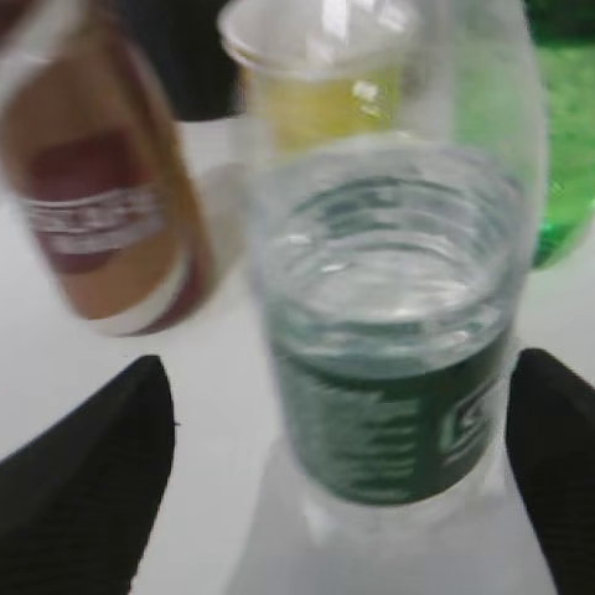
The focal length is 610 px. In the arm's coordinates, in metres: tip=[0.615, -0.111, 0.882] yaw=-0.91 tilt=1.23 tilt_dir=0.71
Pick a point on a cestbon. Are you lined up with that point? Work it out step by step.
Cestbon: pixel (386, 335)
Where the gripper would land, going straight down: (342, 402)
Offset right in the image ~ 0.010 m
Offset up in the image ~ -0.002 m
Image right, in the arm's axes = (cos(yaw), sin(yaw)) = (cos(-0.91), sin(-0.91)) = (0.614, -0.790)
Image up, in the arm's axes = (-sin(yaw), cos(yaw)) = (0.790, 0.614)
Move = offset right * image right + offset up * image up = 0.010 * (0.614, -0.790) + (-0.002) * (0.790, 0.614) = (0.005, -0.009) m
Goal = tip + move = (0.615, -0.111) + (0.005, -0.009) = (0.620, -0.120) m
Length of the move = sqrt(0.005**2 + (-0.009)**2) = 0.010 m
Lined up (within 0.02 m)? 0.010 < 0.02, so yes
